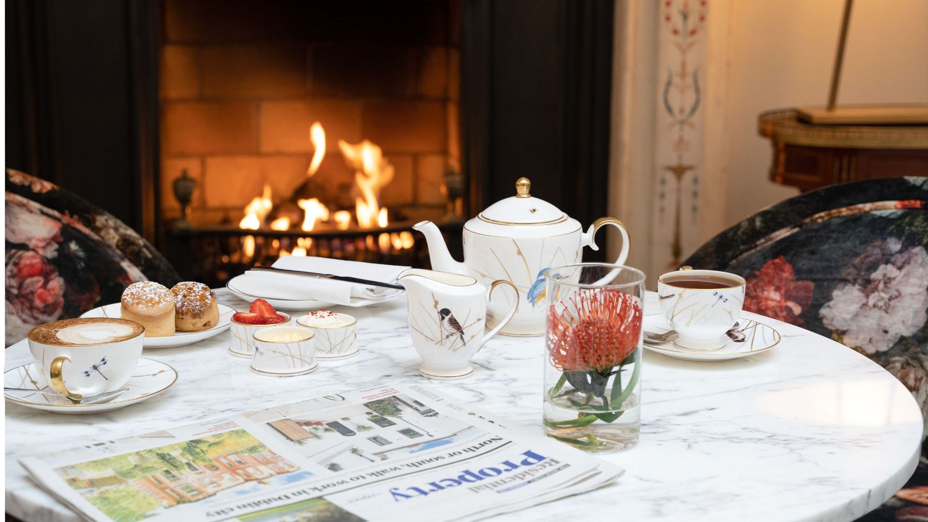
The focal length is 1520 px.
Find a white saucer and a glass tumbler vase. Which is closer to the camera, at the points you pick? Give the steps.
White saucer: at (137, 384), depth ≈ 146.1 cm
Glass tumbler vase: at (594, 355), depth ≈ 132.2 cm
Compare the depths: 132.2 < 146.1
Answer: glass tumbler vase
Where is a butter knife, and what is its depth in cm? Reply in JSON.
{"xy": [329, 276], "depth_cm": 177.7}
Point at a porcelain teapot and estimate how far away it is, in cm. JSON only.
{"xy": [519, 252], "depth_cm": 163.4}
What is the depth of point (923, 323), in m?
1.836
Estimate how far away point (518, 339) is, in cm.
167.3
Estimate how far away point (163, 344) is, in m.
1.600
